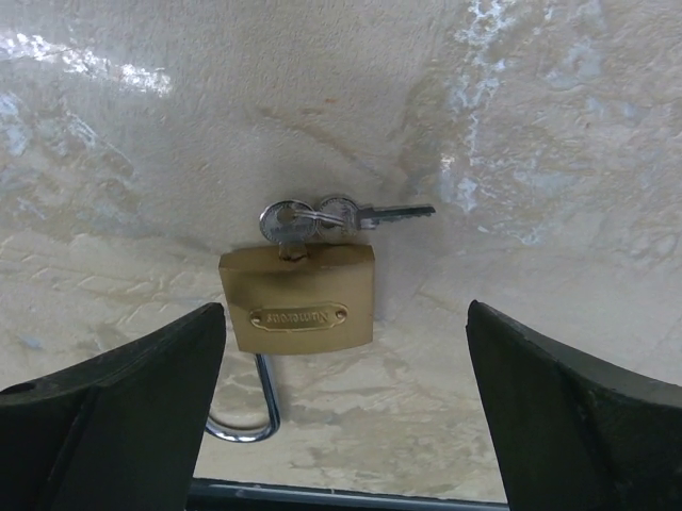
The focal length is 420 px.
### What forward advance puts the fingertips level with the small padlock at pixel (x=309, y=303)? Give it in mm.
7

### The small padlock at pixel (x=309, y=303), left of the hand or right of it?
left

